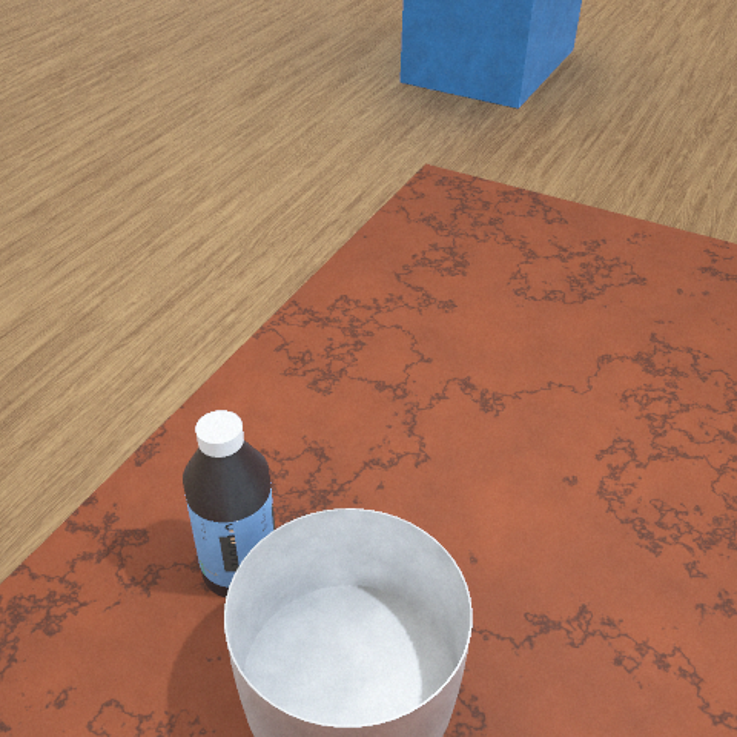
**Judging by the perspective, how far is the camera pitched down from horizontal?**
about 42 degrees

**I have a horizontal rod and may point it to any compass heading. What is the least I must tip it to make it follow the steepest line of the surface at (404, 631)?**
about 0 degrees

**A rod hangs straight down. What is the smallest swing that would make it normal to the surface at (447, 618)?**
about 87 degrees

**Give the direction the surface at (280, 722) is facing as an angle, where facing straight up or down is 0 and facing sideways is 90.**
about 89 degrees

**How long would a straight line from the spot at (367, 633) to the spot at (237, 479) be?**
about 15cm

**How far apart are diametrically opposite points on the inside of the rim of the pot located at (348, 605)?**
about 15cm

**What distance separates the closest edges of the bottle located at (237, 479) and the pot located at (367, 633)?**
about 2cm

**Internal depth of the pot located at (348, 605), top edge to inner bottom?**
about 9cm

